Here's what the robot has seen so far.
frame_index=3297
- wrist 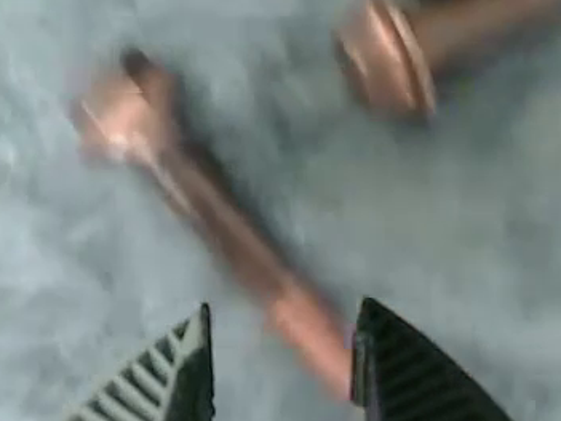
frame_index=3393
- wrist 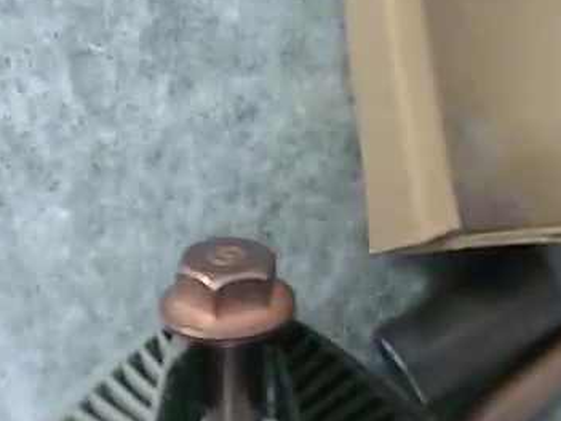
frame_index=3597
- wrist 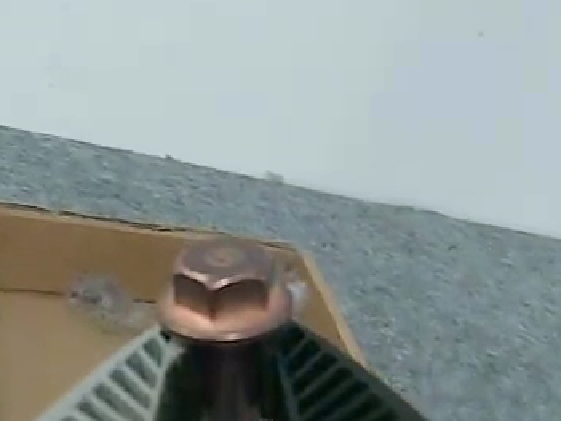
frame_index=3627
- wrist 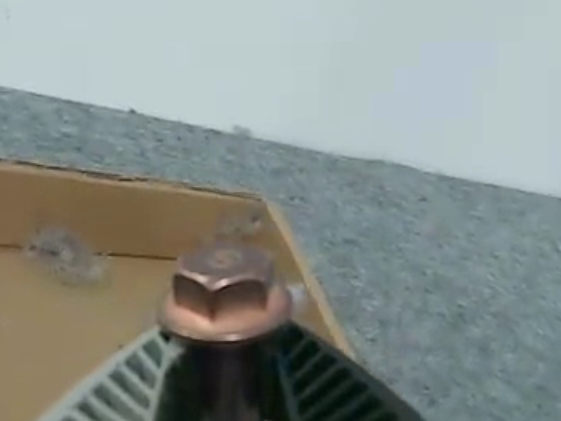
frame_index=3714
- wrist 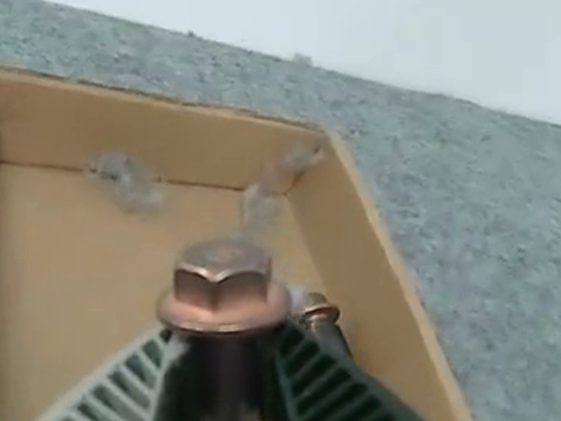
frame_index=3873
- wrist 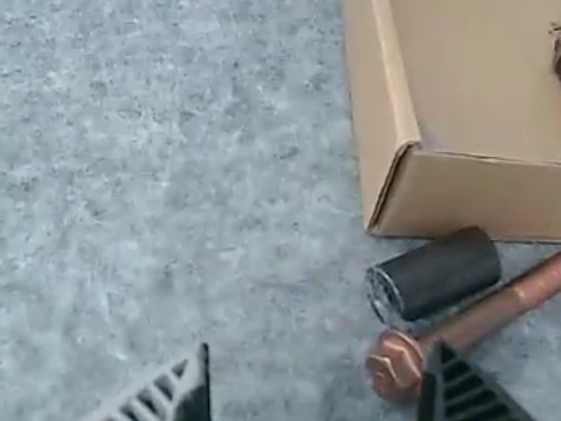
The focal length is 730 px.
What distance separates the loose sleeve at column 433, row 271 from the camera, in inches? 7.0 inches
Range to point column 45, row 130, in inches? 7.8 inches
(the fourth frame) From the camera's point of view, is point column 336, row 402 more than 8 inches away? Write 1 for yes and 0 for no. 0
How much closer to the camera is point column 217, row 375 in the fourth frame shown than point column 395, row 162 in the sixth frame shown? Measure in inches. 2.3 inches
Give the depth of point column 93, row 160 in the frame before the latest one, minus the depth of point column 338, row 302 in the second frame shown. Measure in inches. 7.5 inches
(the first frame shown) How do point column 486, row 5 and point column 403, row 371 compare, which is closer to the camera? point column 403, row 371
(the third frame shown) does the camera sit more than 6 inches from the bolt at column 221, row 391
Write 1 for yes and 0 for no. 0
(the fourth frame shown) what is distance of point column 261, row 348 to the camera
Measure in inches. 4.7 inches
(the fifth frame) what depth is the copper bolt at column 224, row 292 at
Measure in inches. 4.6 inches
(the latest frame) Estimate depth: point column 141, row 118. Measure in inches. 8.1 inches
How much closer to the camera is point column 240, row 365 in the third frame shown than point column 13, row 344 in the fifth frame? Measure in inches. 6.6 inches
